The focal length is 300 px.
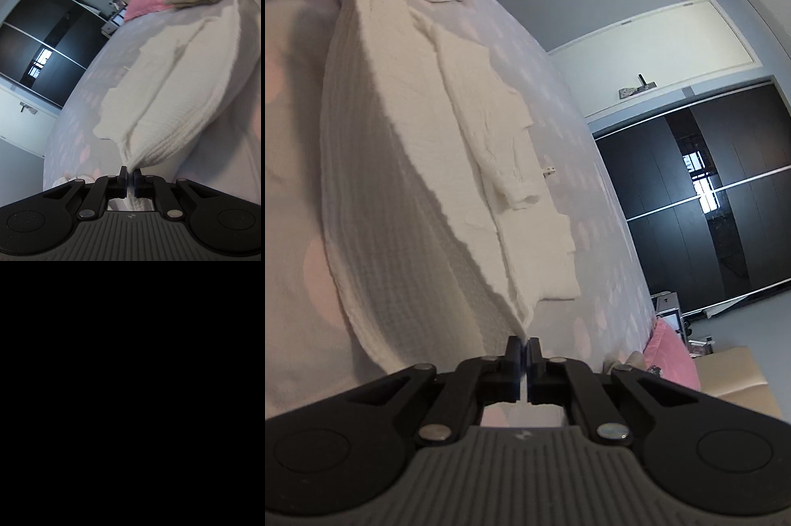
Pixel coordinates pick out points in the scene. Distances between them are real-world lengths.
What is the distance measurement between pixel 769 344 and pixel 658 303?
86.7 cm

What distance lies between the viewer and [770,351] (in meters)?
1.368

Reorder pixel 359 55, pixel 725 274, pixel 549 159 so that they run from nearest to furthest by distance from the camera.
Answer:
pixel 359 55, pixel 549 159, pixel 725 274

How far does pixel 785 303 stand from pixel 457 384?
2.773 meters

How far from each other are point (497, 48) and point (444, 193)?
22.68 inches

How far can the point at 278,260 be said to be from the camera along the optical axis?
5.22 inches

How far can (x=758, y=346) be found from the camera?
151.4 centimetres

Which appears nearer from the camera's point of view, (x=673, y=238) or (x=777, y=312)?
(x=777, y=312)

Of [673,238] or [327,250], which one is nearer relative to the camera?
[327,250]

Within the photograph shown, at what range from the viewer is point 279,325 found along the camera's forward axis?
0.124 meters

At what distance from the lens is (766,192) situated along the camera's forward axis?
6.365ft

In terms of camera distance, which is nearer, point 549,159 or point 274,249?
point 274,249

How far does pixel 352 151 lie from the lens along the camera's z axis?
0.460 feet

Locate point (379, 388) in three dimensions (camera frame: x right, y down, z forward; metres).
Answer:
(-0.039, 0.033, 0.068)

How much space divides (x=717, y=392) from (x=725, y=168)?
6.085ft

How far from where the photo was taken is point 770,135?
71.71 inches

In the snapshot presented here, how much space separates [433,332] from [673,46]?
3.015 m

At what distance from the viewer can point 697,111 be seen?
2.079 meters

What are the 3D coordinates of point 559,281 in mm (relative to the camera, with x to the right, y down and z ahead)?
(49, 29, 476)

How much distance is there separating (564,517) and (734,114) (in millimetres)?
2918

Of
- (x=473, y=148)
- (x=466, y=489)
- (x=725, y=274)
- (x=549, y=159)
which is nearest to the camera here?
(x=466, y=489)

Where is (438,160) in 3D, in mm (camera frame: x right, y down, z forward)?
(-91, -105, 290)

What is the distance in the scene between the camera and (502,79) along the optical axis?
571 millimetres
